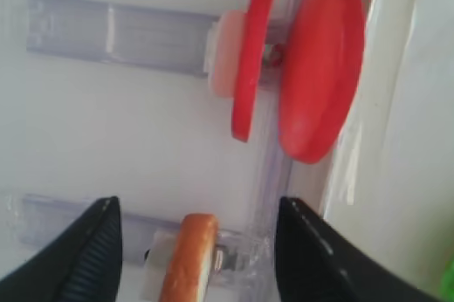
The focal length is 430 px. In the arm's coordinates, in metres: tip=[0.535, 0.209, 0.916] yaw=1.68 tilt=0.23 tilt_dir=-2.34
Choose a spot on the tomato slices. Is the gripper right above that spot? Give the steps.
Tomato slices: pixel (321, 65)
Where the gripper would land: (228, 120)
Offset right in the image ≈ 0.039 m
Offset up in the image ≈ 0.039 m
Image right, in the arm's axes = (cos(yaw), sin(yaw)) = (cos(1.68), sin(1.68)) = (-0.109, 0.994)
Image up, in the arm's axes = (-sin(yaw), cos(yaw)) = (-0.994, -0.109)
Move = offset right × image right + offset up × image up = 0.039 × (-0.109, 0.994) + 0.039 × (-0.994, -0.109) = (-0.043, 0.035) m
Target = tip + move = (0.535, 0.209) + (-0.043, 0.035) = (0.492, 0.244) m
Length of the move = √((-0.043)² + 0.035²) = 0.055 m
Lined up (within 0.02 m)? 0.055 ≥ 0.02, so no
